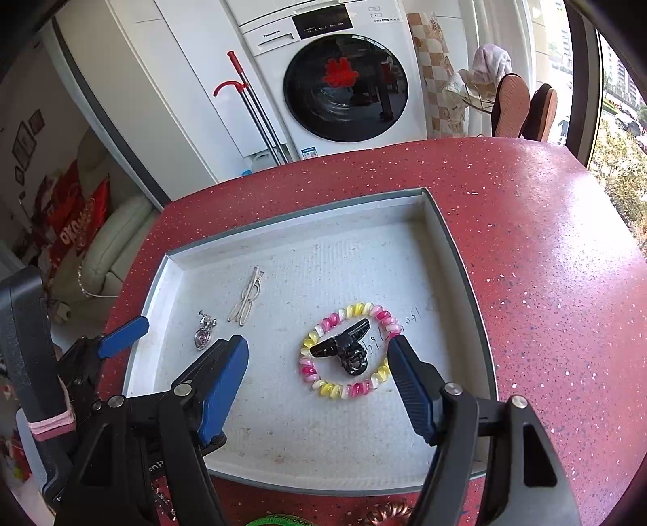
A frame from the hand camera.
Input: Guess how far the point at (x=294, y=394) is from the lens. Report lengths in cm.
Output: around 16.1 cm
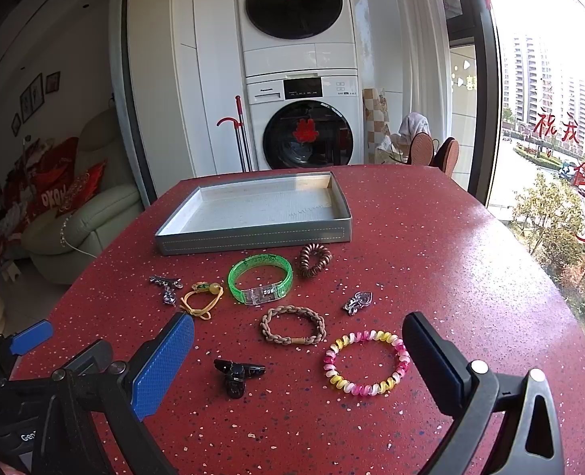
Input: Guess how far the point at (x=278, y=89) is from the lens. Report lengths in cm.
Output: around 113.7 cm
